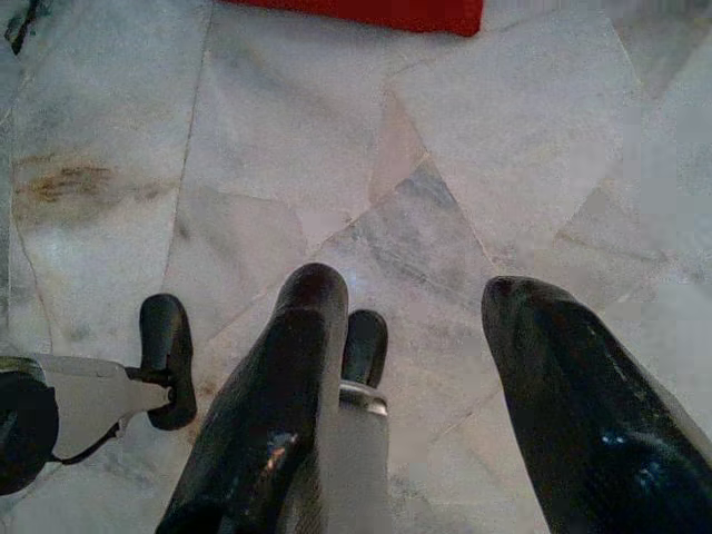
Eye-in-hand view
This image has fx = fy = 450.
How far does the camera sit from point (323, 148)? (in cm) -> 64.0 cm from the camera.
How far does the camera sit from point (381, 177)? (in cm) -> 63.5 cm from the camera.
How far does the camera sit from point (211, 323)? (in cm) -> 66.0 cm from the camera.
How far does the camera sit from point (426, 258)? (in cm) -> 63.4 cm from the camera.
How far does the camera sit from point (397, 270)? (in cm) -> 63.8 cm from the camera.
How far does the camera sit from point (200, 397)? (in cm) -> 66.6 cm from the camera.
